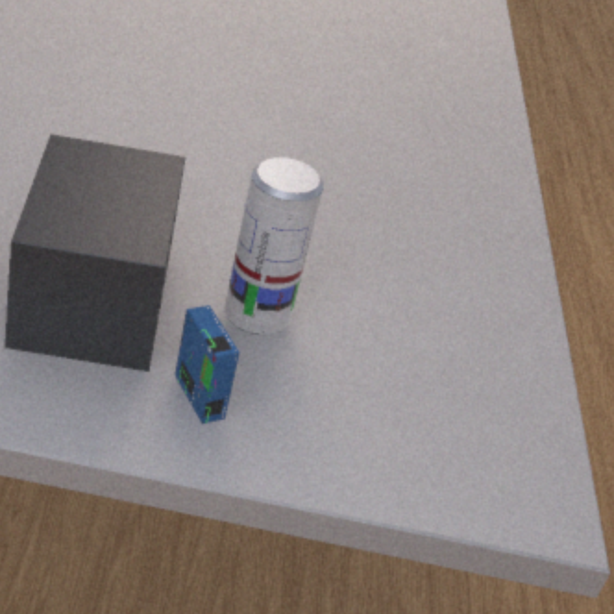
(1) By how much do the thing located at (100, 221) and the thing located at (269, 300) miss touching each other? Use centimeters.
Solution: 4.9
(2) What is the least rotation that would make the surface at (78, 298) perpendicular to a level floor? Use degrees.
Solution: 0
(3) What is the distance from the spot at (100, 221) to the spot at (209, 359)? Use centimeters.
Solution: 12.7
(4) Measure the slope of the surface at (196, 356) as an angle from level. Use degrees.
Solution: 90
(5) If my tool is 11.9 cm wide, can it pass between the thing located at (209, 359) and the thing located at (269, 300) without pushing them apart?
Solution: no
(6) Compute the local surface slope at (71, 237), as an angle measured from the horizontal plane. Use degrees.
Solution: 0
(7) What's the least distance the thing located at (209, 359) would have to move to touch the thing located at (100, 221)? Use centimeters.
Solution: 1.9
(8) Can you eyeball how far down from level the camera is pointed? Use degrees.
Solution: 38
